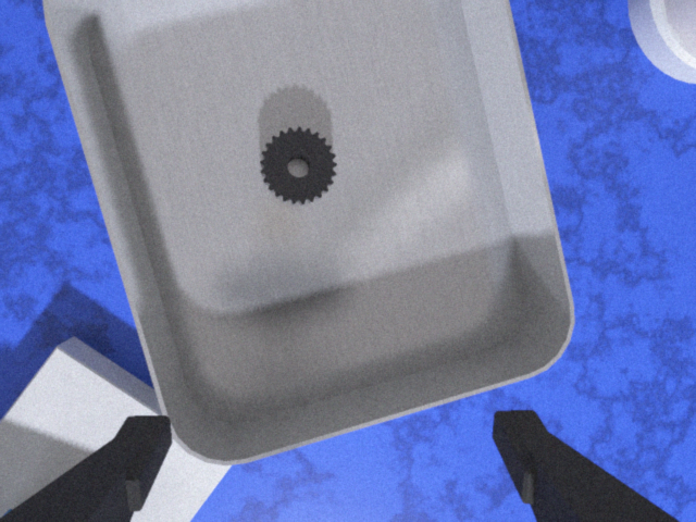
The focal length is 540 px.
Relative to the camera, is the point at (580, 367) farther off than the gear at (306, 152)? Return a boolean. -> true
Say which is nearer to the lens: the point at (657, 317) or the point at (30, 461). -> the point at (30, 461)
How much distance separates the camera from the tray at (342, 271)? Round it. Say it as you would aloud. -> eleven inches
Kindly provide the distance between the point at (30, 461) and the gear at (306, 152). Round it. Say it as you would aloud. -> eight inches
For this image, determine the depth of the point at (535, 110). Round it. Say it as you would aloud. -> twelve inches
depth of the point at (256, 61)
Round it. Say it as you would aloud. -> eleven inches
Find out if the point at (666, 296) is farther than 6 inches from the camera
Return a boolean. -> true
